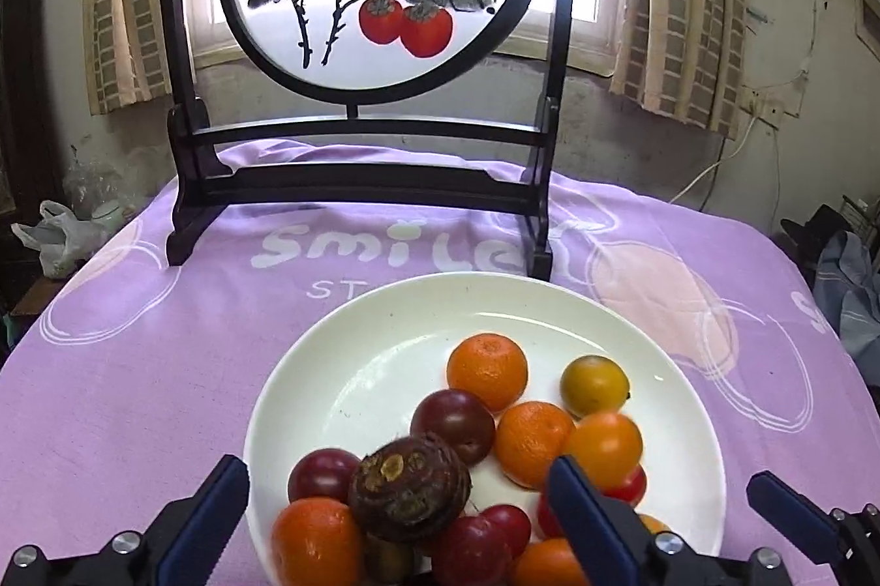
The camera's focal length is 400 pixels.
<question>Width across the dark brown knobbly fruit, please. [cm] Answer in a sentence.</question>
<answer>Side to side, the width of the dark brown knobbly fruit is about 4.2 cm.</answer>
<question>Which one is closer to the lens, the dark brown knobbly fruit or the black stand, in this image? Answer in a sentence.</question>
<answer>The dark brown knobbly fruit and the black stand differ in depth, and the closer of them is the dark brown knobbly fruit.</answer>
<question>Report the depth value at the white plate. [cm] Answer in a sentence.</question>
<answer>The estimated depth of the white plate from the camera is 26.3 cm.</answer>
